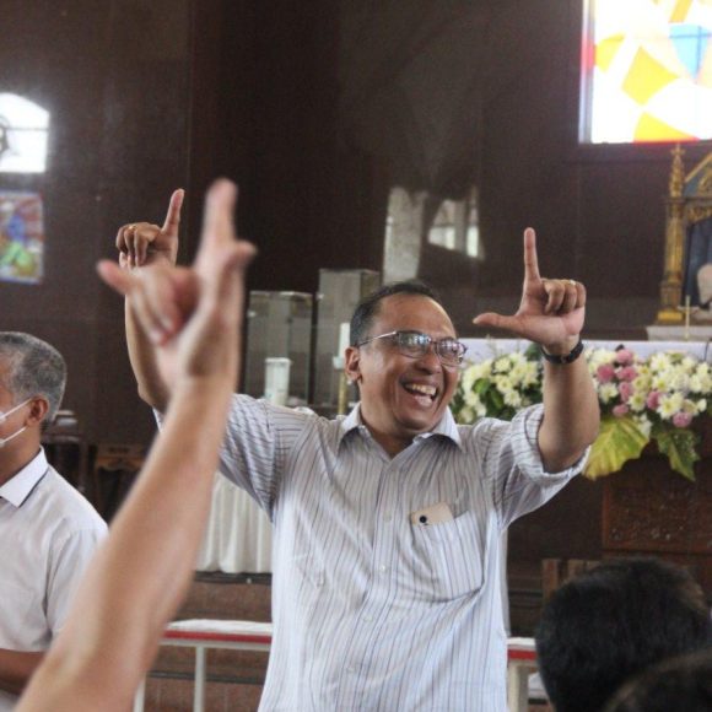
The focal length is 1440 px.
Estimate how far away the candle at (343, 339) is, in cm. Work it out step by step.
Edge pixels: (345, 321), (342, 357)
Physical size ~ 21.7 cm
Size in pixels = sqrt((345 - 342)**2 + (357 - 321)**2) = 36 px
Distance from the camera = focal length * physical size / size in pixels = 1440 * 21.7 / 36 = 868.0 cm
